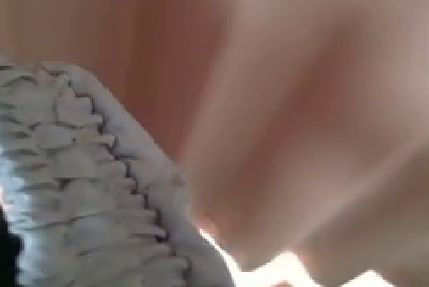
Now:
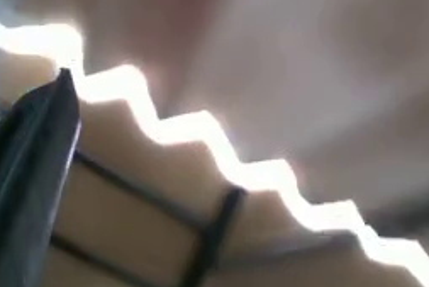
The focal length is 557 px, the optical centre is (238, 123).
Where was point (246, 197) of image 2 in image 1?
out of view
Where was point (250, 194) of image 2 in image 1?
out of view
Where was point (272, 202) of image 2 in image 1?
out of view
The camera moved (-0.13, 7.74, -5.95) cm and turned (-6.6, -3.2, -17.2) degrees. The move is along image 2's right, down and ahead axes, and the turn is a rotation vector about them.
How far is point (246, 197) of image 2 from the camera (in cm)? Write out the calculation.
Same point in image 1: out of view, so can't triangulate
Estimated depth ≈ 116.6 cm
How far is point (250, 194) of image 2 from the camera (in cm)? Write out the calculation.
Same point in image 1: out of view, so can't triangulate
Estimated depth ≈ 117.0 cm
